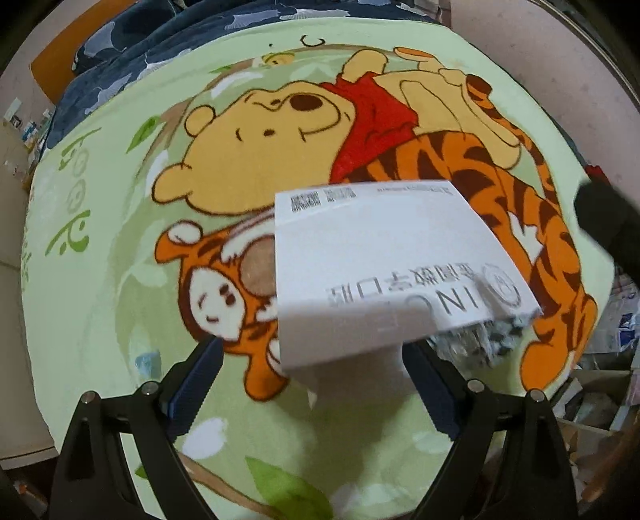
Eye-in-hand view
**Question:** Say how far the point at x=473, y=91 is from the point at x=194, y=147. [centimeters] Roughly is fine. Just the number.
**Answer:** 64

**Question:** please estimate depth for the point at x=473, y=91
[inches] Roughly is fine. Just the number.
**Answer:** 15

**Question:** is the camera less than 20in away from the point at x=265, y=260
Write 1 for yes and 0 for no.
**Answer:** 1

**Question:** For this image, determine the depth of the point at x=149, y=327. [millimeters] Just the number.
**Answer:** 280

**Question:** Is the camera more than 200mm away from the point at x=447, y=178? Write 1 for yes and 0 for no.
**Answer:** 1

